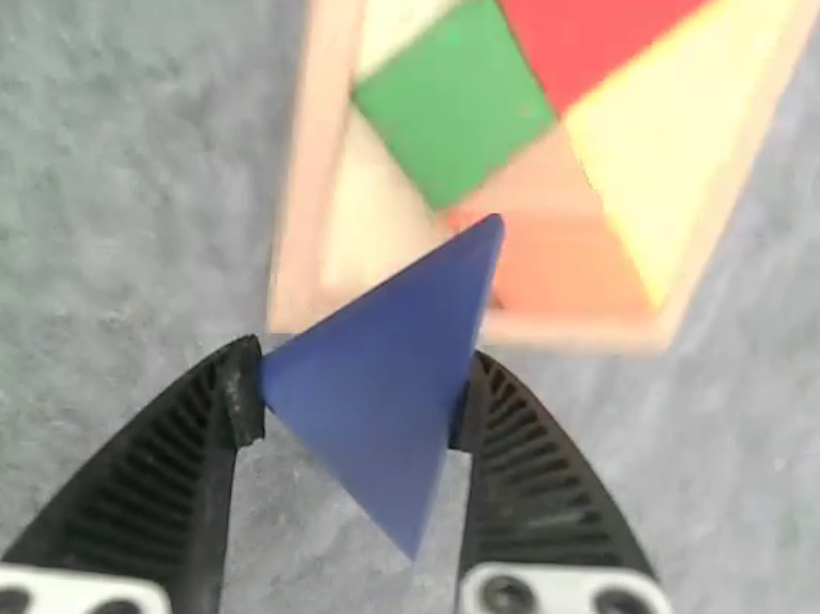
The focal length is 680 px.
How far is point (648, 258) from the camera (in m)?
0.189
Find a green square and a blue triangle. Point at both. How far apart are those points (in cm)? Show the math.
Green square: at (458, 98), depth ~ 15.4 cm
Blue triangle: at (385, 368), depth ~ 12.0 cm
Difference across the image ~ 5.9 cm
Depth difference = 15.4 - 12.0 = 3.4 cm
Distance = sqrt(difference across the image**2 + depth difference**2) = sqrt(5.9**2 + 3.4**2) = 6.8 cm
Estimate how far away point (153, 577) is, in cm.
7.8
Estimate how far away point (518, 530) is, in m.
0.086
